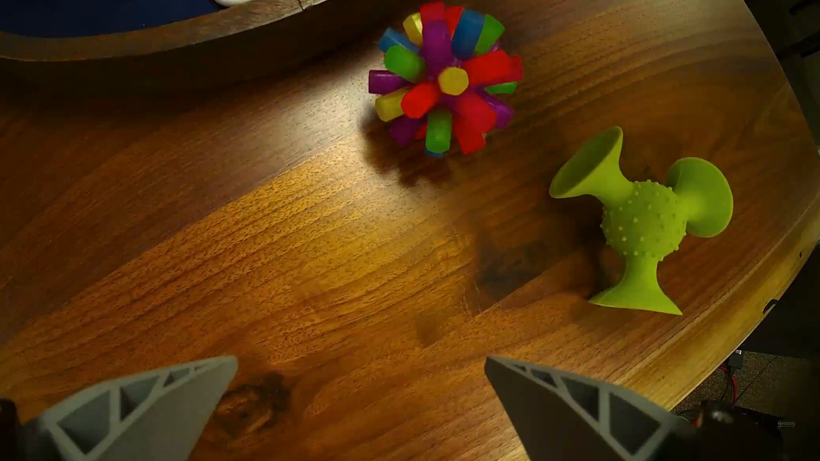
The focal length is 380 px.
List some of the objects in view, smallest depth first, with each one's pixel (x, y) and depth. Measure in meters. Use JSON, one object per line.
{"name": "multicolored spiky ball", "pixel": [441, 79], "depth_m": 0.155}
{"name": "green suction cup toy", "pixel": [644, 222], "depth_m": 0.188}

